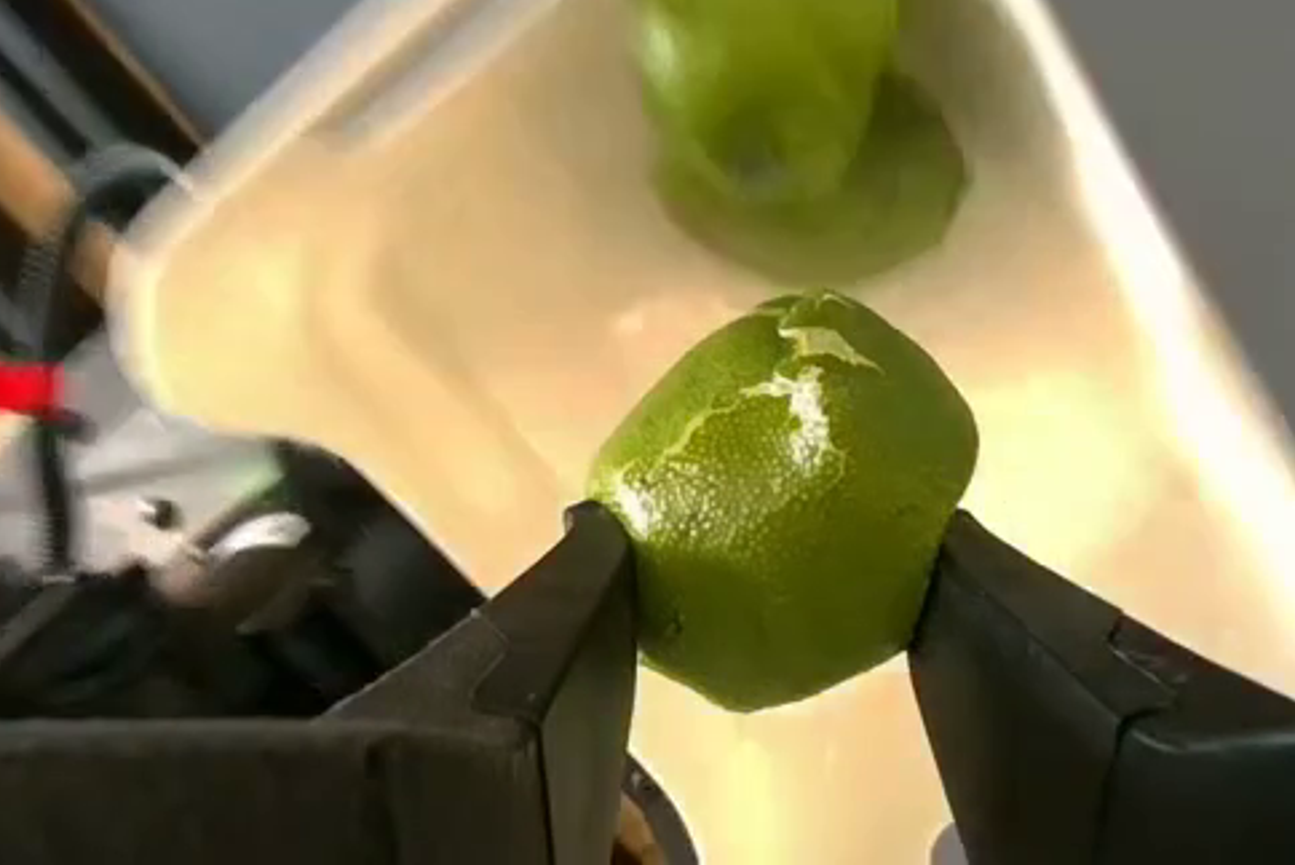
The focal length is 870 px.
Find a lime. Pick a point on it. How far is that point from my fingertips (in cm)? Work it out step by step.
Where the fingertips would meet: at (772, 545), depth ≈ 11.0 cm
Lime: at (787, 459), depth ≈ 8.7 cm
Ahead = object depth − fingertip depth = 8.7 − 11.0 = -2.3 cm
Right of the fingertips ≈ -0.1 cm
Down from the fingertips ≈ -1.2 cm
Total distance = √(ahead² + right² + down²) = √((-2.3)² + (-0.1)² + (-1.2)²) = 2.6 cm
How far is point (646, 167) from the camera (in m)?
0.209
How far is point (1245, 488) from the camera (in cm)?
22.6
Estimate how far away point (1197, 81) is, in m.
0.192
